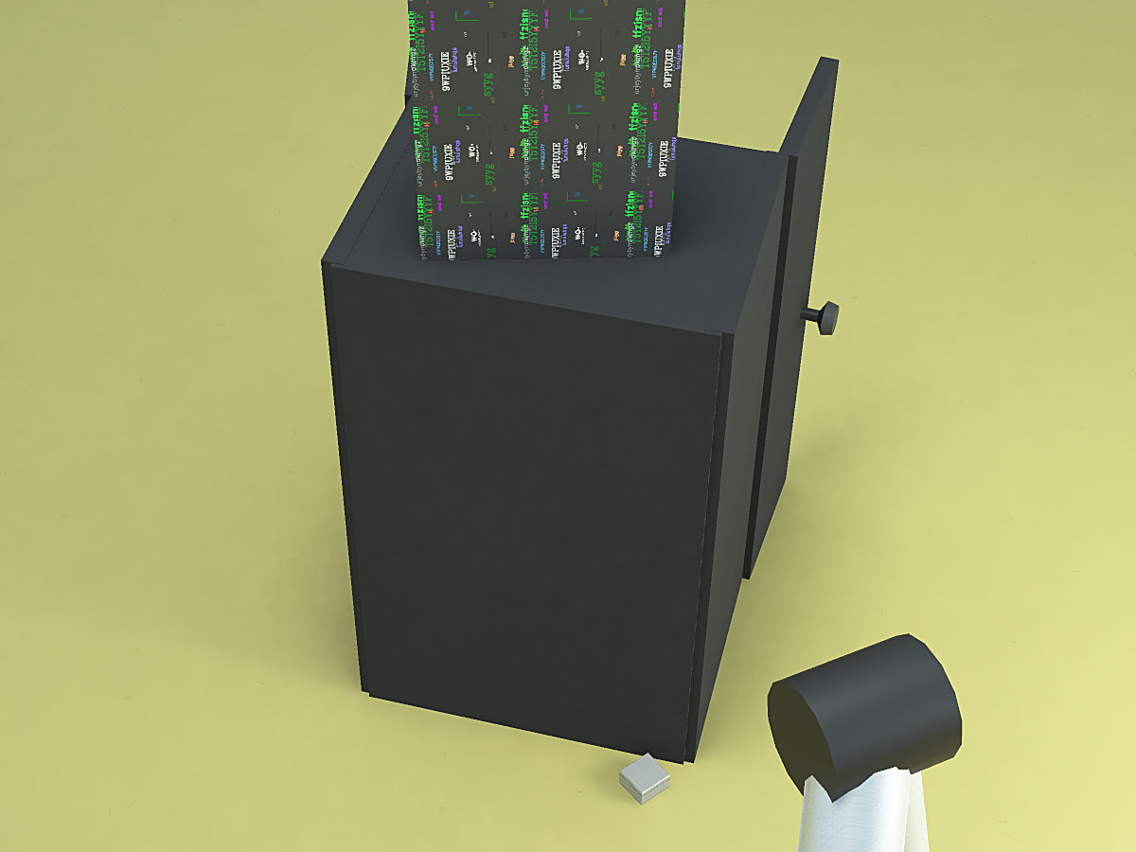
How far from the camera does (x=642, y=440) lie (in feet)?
4.289

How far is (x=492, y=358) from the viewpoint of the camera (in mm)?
1291

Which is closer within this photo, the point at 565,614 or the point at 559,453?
the point at 559,453

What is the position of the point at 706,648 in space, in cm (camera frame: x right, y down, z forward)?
(10.2, 16.4, 145.6)

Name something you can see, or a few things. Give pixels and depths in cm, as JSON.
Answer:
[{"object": "block", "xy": [644, 778], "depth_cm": 150.6}]

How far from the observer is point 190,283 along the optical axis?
1943mm

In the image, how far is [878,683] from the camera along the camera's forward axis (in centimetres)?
106.5

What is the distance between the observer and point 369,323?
51.10 inches

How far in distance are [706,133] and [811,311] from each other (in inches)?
23.65

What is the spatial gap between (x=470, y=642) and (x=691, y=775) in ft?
0.660

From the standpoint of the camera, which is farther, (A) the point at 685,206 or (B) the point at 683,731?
(B) the point at 683,731

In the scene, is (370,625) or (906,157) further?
(906,157)

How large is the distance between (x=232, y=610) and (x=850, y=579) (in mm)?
518

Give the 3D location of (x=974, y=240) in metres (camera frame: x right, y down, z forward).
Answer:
(0.411, -0.187, 2.007)

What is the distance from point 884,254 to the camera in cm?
199.0

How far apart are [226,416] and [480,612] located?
1.452 ft

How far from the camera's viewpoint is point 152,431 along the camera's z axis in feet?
5.883

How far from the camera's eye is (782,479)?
1730 millimetres
